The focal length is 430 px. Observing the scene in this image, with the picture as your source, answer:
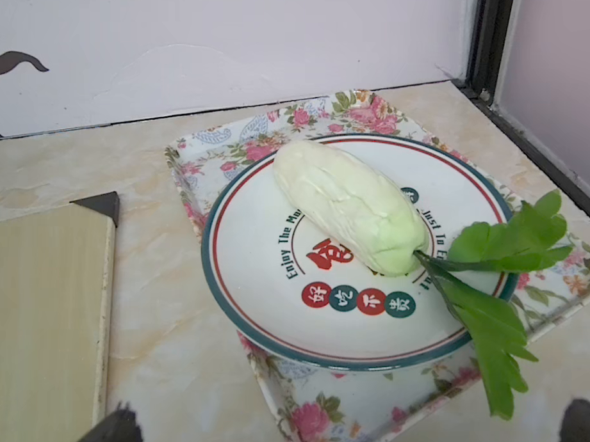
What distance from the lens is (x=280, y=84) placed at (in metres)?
0.515

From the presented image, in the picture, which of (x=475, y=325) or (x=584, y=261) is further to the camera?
(x=584, y=261)

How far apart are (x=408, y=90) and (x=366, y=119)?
9.0 cm

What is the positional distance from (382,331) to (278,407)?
0.065 metres

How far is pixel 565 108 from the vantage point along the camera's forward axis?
0.403 metres

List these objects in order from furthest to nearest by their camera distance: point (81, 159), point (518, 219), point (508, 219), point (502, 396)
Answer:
point (81, 159), point (508, 219), point (518, 219), point (502, 396)

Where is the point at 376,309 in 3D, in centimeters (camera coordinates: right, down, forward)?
(4.9, 4.7, 25.0)

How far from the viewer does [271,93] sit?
1.704ft

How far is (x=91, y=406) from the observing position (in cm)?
24.0

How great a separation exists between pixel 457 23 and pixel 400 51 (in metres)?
0.080

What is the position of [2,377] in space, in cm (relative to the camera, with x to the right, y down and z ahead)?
(-15.2, 7.6, 25.9)

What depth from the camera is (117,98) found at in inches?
19.68

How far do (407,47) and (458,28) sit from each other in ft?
0.230

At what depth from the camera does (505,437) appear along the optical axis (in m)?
0.202

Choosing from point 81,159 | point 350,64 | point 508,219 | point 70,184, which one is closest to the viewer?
point 508,219

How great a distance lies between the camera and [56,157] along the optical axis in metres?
0.432

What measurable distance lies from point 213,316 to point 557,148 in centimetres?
38.3

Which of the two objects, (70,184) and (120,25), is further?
(120,25)

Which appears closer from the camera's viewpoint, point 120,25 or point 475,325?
point 475,325

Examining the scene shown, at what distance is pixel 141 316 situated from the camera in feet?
0.920

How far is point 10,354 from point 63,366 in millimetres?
34

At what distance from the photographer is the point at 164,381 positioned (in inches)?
9.72

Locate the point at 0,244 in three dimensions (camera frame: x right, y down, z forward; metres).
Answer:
(-0.207, 0.013, 0.342)
